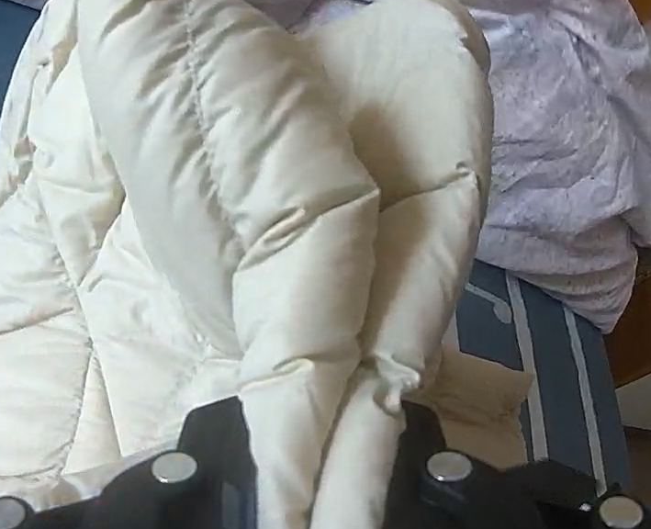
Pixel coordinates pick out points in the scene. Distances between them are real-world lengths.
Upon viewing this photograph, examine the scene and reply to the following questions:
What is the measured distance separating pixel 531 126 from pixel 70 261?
452mm

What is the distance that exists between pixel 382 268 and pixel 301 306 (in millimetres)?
21

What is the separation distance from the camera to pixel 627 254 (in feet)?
2.17

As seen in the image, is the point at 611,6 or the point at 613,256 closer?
the point at 611,6

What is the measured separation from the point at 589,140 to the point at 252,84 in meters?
0.49

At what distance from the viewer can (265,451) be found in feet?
0.27

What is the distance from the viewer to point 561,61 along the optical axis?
1.523 feet

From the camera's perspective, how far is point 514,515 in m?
0.07

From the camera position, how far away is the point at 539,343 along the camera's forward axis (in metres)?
0.64

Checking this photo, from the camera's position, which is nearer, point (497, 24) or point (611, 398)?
point (497, 24)

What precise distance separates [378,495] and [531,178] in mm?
515

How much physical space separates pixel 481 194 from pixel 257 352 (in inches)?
2.29

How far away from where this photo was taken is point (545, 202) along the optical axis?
556 mm

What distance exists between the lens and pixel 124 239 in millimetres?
159

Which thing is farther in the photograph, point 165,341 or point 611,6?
point 611,6

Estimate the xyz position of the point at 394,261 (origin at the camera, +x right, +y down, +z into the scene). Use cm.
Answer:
(1.3, -0.1, 10.9)

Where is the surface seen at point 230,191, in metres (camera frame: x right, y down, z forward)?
(-0.018, -0.014, 0.106)

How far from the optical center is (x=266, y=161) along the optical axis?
10.5cm

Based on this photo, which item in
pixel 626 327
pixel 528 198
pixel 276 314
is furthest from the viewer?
pixel 626 327

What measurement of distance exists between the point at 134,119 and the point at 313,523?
83 mm

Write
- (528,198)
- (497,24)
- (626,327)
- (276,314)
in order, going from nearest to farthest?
(276,314)
(497,24)
(528,198)
(626,327)

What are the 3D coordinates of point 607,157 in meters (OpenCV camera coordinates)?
(0.290, -0.105, 0.522)

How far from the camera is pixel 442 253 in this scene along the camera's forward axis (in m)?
0.11
